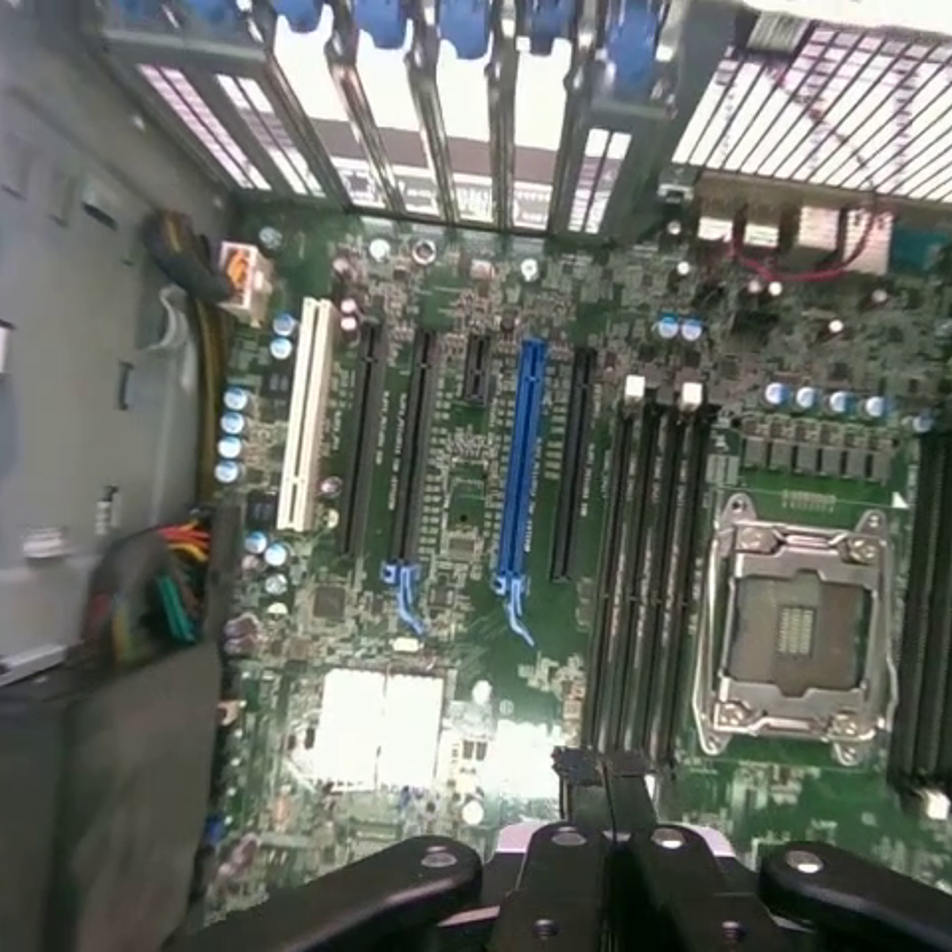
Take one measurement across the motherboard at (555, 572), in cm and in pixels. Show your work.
True size ≈ 26.0 cm
Endpoints: (241, 562), (907, 585)
Size in the image = √((907 − 241)² + (585 − 562)²) = 666 px
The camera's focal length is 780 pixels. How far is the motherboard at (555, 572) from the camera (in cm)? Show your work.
Distance = focal length × true size / size in the image = 780 × 26.0 / 666 = 30.5 cm
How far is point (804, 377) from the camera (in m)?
0.31
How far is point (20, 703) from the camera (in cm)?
17.8
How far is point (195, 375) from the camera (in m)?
0.29
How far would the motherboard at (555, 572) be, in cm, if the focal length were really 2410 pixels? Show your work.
Distance = focal length × true size / size in the image = 2410 × 26.0 / 666 = 94.1 cm
